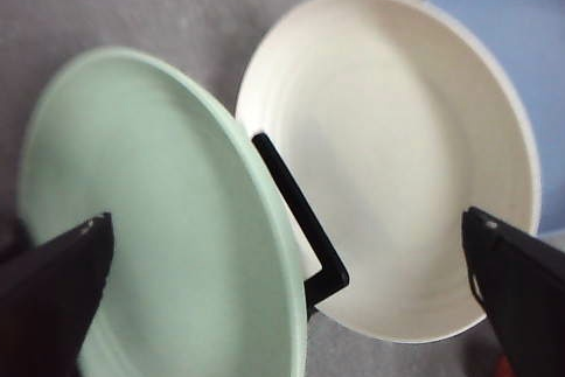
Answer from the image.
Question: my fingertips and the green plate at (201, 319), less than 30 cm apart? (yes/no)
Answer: Yes.

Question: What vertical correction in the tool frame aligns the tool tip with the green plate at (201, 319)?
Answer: Down by 9.5 cm.

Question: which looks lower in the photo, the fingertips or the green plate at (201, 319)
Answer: The green plate at (201, 319).

